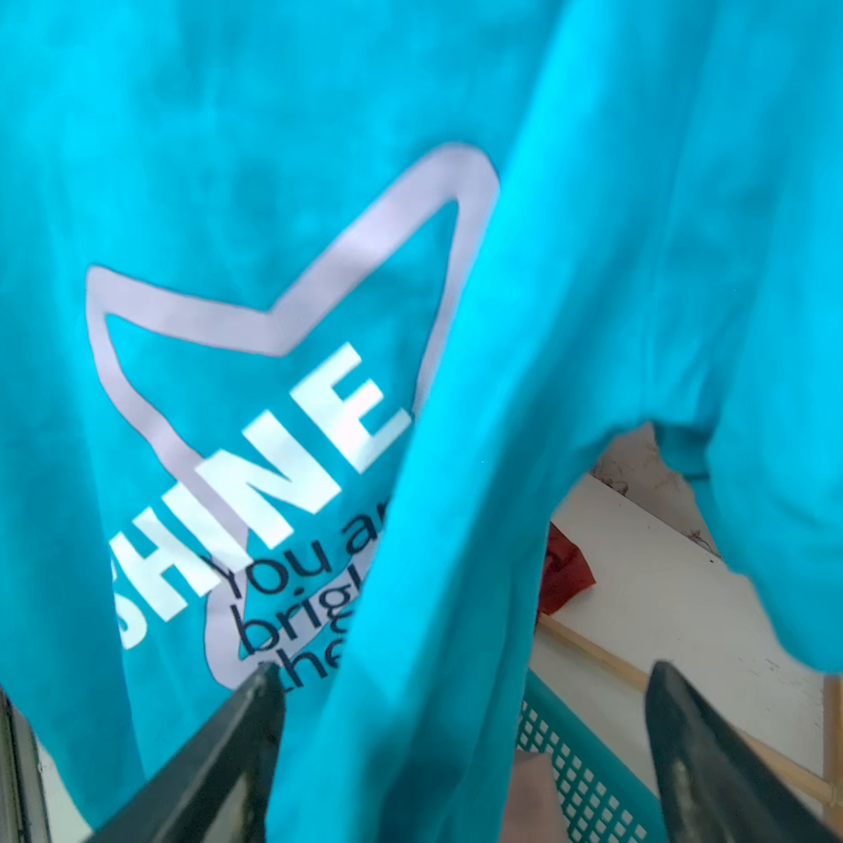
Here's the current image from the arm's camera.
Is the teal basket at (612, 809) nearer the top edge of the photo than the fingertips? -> No
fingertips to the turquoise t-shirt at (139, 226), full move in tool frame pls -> Left 88 mm / up 74 mm / forward 73 mm
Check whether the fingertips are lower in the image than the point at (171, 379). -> Yes
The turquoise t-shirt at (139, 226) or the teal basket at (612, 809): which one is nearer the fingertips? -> The turquoise t-shirt
